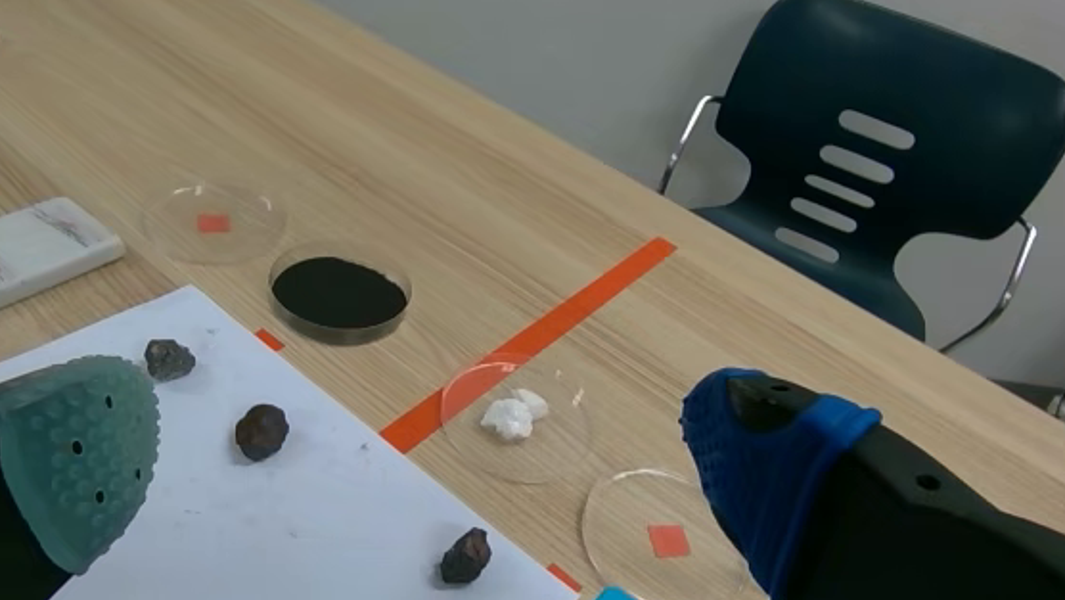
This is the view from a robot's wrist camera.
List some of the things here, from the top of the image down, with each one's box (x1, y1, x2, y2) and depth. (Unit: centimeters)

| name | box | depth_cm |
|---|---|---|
| clear petri dish | [144, 180, 287, 265] | 50.9 |
| red plastic object | [197, 213, 232, 234] | 50.9 |
| petri dish with black powder | [270, 242, 412, 345] | 48.2 |
| dark brown rock | [144, 339, 197, 381] | 39.9 |
| clear petri dish | [441, 353, 592, 483] | 43.7 |
| white cotton piece | [513, 389, 550, 422] | 44.0 |
| white cotton piece | [481, 399, 532, 443] | 42.4 |
| dark brown rock | [236, 404, 289, 462] | 37.5 |
| red plastic object | [647, 523, 690, 558] | 40.5 |
| dark brown rock | [439, 527, 492, 585] | 34.9 |

